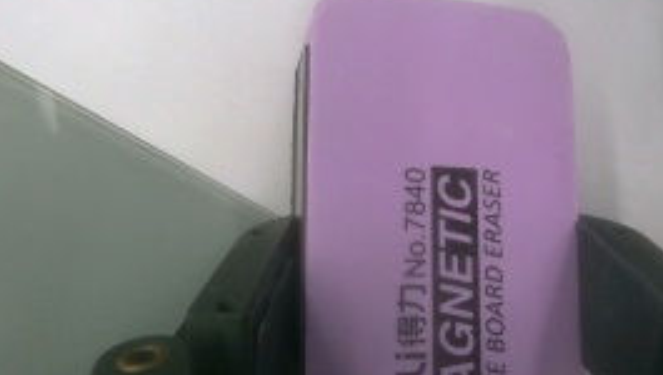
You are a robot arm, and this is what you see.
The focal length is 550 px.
**Question:** What is the distance between the camera and the purple eraser at x=441, y=261?
**Answer:** 8.0 cm

**Question:** Give the depth of pixel x=243, y=123 relative to the camera.
**Answer:** 21.4 cm

**Question:** Report the depth value at pixel x=506, y=121.
**Answer:** 8.6 cm

**Question:** Find the depth of pixel x=268, y=241.
**Answer:** 8.6 cm

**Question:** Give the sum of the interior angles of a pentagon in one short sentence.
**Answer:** The interior angles of a pentagon add up to 540 degrees.

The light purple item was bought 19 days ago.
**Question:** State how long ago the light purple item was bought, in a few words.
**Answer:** 19 days ago

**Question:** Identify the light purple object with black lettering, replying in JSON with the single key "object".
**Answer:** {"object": "magnetic whiteboard eraser"}

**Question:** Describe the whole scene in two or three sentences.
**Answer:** A light purple magnetic board eraser with black printed lettering stands out in the view, with a dark gripper jaw on either side of it. Behind it is a plain, pale surface, and a grey-green, glassy-looking panel with a slanted edge fills the left side.

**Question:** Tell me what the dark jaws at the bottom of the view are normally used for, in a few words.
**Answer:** Gripping and holding objects

